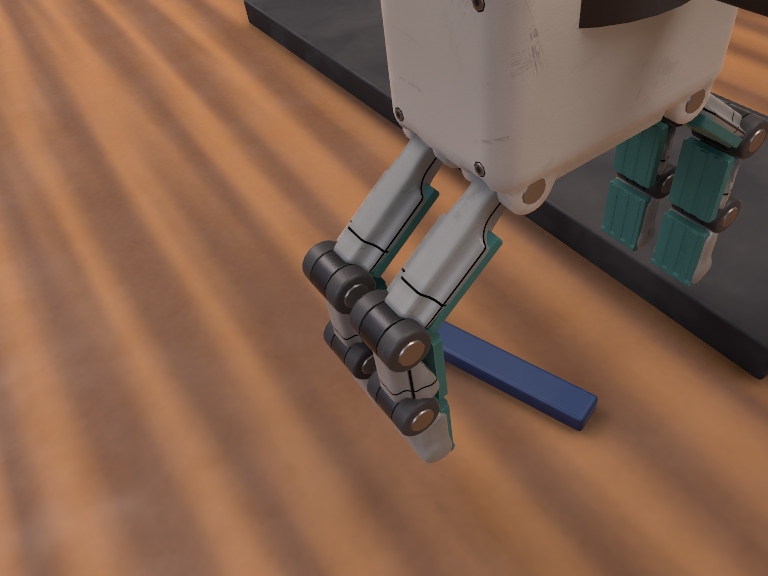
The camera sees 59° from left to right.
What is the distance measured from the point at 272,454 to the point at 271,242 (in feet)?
0.47

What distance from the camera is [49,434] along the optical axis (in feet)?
1.05

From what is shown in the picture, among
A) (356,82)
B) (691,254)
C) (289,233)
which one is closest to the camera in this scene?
(691,254)

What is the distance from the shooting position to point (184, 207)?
0.43 m

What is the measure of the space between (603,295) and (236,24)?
1.466 feet

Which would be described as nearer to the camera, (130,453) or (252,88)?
(130,453)

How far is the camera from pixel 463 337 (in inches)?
12.62

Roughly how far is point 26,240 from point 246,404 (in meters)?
0.21

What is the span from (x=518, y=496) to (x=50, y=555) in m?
0.19

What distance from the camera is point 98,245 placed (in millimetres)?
416

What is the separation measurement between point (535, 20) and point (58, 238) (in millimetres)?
374

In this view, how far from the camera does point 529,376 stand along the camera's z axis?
30.1 cm

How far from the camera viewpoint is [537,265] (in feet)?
1.19

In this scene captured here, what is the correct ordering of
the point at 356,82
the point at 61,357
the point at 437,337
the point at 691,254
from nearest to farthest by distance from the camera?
the point at 437,337, the point at 691,254, the point at 61,357, the point at 356,82

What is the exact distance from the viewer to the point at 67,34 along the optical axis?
0.65 meters

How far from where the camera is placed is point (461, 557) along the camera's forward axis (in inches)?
10.17

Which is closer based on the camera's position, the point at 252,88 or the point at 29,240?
the point at 29,240

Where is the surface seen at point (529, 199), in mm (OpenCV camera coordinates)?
(38, -23, 174)

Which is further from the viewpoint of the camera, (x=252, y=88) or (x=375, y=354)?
(x=252, y=88)

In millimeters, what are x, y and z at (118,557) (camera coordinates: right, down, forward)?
(-108, 110, 273)

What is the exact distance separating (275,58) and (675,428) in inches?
17.05

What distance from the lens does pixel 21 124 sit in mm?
534

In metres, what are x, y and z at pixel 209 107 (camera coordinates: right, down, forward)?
(-0.135, -0.139, 0.520)
